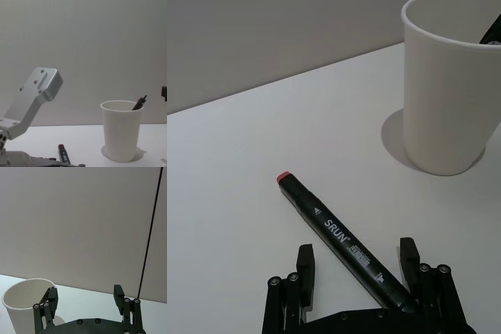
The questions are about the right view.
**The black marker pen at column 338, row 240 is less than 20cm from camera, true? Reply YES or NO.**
YES

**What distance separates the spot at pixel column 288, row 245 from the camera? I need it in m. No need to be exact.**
Approximately 0.19m

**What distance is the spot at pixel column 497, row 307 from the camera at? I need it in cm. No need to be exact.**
Approximately 16cm

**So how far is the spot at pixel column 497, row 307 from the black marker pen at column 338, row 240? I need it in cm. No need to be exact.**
Approximately 10cm

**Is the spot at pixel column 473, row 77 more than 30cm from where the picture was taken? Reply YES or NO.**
NO

